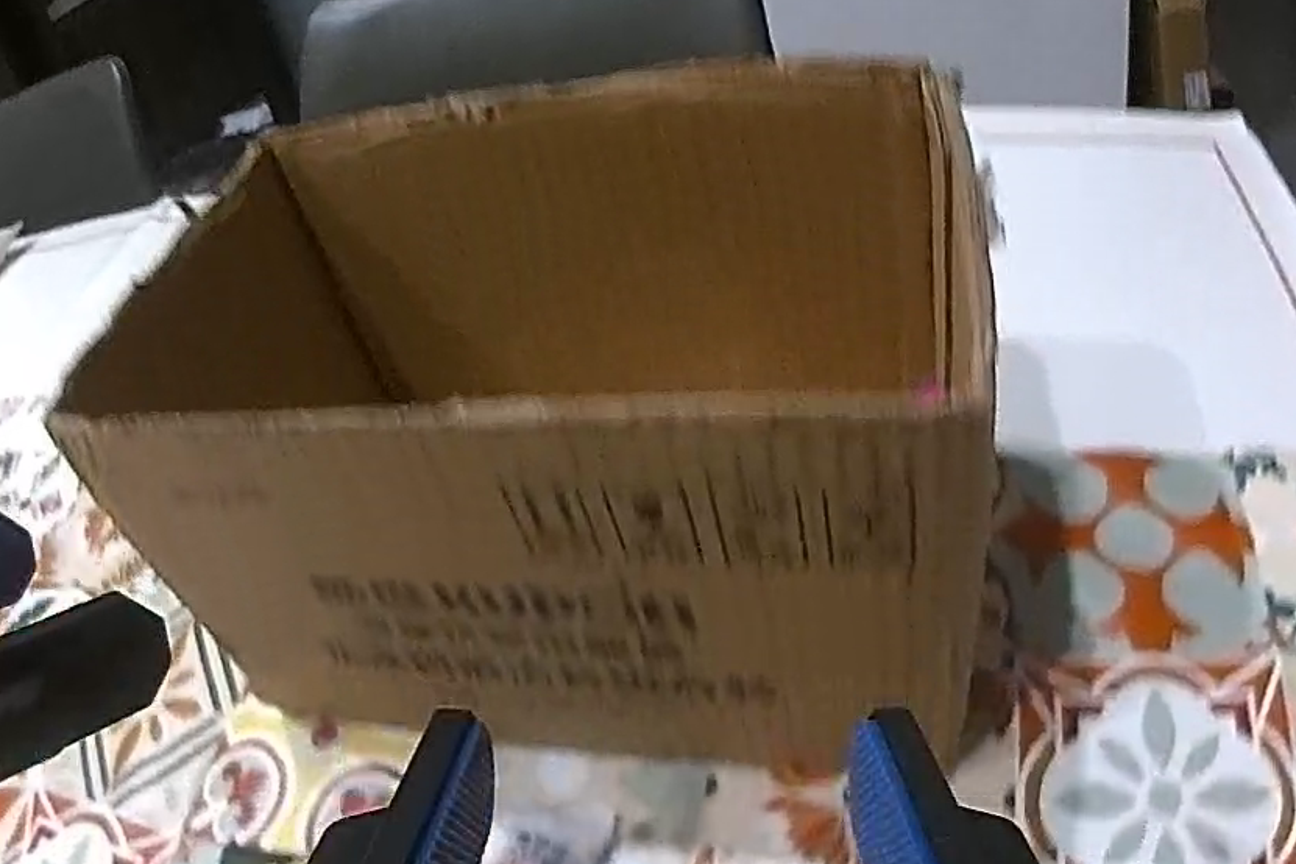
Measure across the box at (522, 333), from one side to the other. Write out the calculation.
True size ≈ 20.1 cm
Edge pixels: (522, 91), (522, 743)
Size in pixels = 743 − 91 = 652 px
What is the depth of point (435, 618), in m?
0.24
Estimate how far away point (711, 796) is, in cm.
27.6
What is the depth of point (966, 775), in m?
0.26
